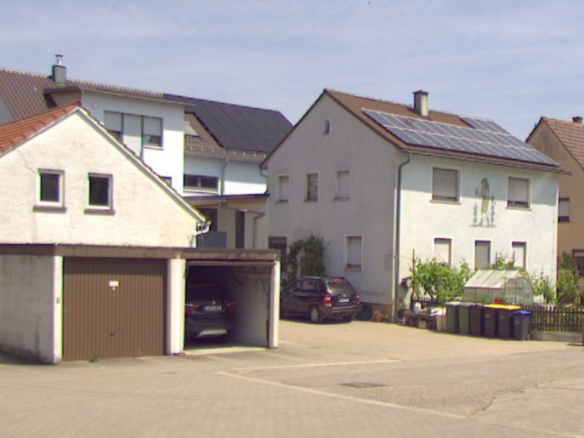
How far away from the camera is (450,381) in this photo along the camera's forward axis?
16653 millimetres

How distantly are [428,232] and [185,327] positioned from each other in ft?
48.8

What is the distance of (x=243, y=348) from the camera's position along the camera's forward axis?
70.7 ft

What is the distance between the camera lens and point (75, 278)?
1884 cm

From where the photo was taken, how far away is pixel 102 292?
19.2m

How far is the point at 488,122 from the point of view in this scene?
41.1 m

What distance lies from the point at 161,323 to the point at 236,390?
5.76 m

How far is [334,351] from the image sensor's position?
22.5 metres

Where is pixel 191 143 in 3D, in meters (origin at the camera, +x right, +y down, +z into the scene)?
(-4.76, -3.50, 41.73)

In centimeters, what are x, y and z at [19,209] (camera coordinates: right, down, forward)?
(-750, -22, 2406)

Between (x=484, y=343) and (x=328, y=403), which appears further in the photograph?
(x=484, y=343)

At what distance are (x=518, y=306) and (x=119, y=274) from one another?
13976 millimetres

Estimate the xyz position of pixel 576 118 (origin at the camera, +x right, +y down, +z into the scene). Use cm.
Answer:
(1677, -568, 4895)

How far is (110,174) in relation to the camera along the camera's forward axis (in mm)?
25748

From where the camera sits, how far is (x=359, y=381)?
1650 cm

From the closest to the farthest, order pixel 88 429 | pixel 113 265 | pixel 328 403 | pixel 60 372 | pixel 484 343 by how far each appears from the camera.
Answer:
pixel 88 429, pixel 328 403, pixel 60 372, pixel 113 265, pixel 484 343

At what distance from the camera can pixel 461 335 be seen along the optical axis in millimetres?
28029

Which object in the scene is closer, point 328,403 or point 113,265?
point 328,403

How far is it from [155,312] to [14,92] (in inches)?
889

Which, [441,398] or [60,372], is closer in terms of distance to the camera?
[441,398]

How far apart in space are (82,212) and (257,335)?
6.58 meters

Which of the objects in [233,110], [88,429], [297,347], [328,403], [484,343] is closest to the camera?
[88,429]

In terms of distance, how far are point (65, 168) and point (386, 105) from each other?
55.2 ft
